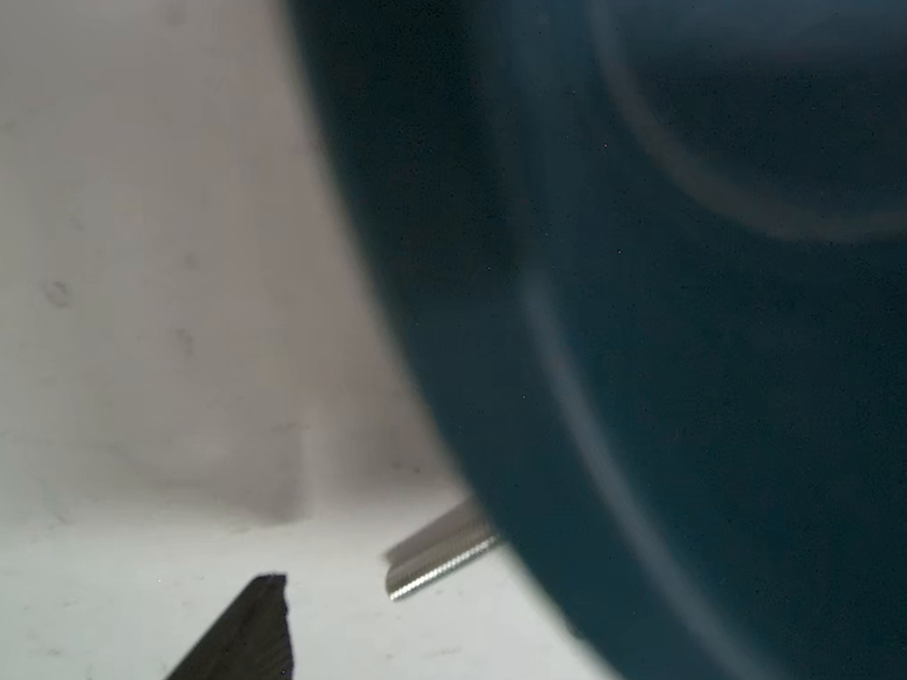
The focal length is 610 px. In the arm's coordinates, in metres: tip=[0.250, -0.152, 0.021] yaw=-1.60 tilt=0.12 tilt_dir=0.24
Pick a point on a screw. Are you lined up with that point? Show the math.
Screw: pixel (436, 564)
Where the gripper would land: (485, 534)
Offset right in the image ≈ -0.009 m
Offset up in the image ≈ -0.007 m
Image right, in the arm's axes = (cos(yaw), sin(yaw)) = (cos(-1.60), sin(-1.60)) = (-0.029, -1.000)
Image up, in the arm's axes = (-sin(yaw), cos(yaw)) = (1.000, -0.029)
Move = offset right · image right + offset up · image up = -0.009 · (-0.029, -1.000) + (-0.007) · (1.000, -0.029) = (-0.007, 0.009) m
Goal = tip + move = (0.250, -0.152) + (-0.007, 0.009) = (0.243, -0.143) m
Distance to move = √((-0.007)² + 0.009²) = 0.011 m
Lined up (within 0.02 m)? 0.011 < 0.02, so yes
